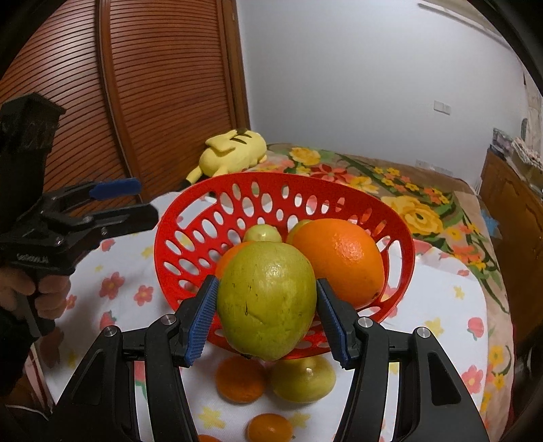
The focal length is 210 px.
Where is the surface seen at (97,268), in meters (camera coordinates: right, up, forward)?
(-0.306, -0.079, 0.283)

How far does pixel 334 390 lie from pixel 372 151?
80.04 inches

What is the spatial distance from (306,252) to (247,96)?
90.41 inches

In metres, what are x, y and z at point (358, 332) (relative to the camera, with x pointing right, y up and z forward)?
(0.036, -0.042, 0.069)

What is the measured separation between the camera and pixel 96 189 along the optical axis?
0.515ft

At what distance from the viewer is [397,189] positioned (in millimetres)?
902

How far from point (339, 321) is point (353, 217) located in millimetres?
195

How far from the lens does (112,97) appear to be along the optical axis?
1.627ft

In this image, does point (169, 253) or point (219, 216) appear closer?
point (169, 253)

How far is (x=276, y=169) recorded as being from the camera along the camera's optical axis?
109.0 cm

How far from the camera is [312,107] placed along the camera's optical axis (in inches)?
68.37

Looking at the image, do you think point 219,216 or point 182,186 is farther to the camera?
point 182,186

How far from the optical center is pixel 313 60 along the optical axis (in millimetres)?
1416

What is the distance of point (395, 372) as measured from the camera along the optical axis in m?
0.144

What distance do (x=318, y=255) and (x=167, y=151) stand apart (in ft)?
2.955

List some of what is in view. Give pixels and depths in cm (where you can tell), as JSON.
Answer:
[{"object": "large green fruit", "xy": [265, 303], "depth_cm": 9.0}, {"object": "slatted wooden wardrobe", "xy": [153, 102], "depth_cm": 66.7}, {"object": "red perforated basket", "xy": [282, 177], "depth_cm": 28.5}, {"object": "small orange", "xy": [270, 430]}]

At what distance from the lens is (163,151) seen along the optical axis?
802 mm

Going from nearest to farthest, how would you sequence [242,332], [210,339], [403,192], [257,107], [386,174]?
[242,332], [210,339], [403,192], [386,174], [257,107]
